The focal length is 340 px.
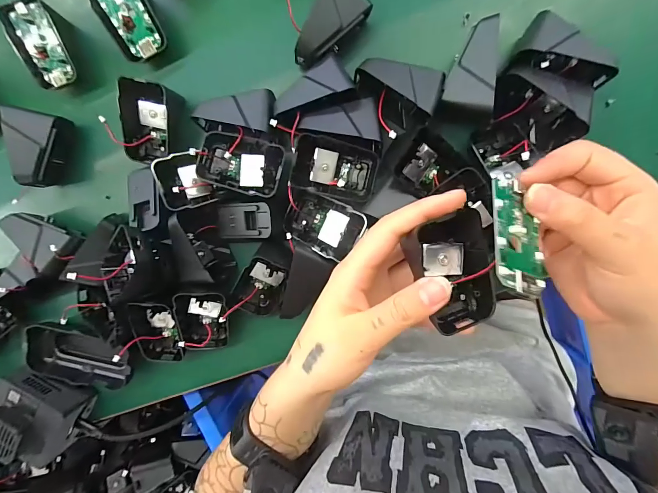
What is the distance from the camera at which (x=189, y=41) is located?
0.33m

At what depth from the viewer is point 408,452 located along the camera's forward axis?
22.9cm

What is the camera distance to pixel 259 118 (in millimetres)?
265

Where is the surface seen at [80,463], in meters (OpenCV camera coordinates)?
(-0.308, 0.270, 0.417)

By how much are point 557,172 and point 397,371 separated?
0.21 meters

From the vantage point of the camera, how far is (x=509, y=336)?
0.36m

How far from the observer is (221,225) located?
0.991 feet

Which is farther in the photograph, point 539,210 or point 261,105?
point 261,105

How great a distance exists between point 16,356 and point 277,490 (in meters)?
0.31

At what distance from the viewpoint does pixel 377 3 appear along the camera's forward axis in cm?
27.7

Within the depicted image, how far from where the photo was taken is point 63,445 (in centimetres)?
34.6

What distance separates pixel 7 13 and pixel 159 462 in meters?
0.48

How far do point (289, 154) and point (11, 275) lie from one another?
0.29 metres

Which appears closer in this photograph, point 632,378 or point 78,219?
point 632,378

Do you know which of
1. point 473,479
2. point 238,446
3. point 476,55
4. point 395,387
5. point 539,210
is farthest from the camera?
point 395,387

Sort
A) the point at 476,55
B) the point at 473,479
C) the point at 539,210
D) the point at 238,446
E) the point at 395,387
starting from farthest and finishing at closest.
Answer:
the point at 395,387 → the point at 238,446 → the point at 476,55 → the point at 473,479 → the point at 539,210

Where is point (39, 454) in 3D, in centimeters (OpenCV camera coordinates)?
(-28.3, 20.4, 32.8)

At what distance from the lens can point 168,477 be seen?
396 mm

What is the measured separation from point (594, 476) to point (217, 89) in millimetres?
430

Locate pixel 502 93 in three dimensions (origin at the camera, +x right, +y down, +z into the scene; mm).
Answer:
(137, -121, 265)

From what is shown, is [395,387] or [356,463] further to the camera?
[395,387]

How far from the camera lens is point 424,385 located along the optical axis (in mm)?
318

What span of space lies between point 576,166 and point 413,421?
0.696 ft
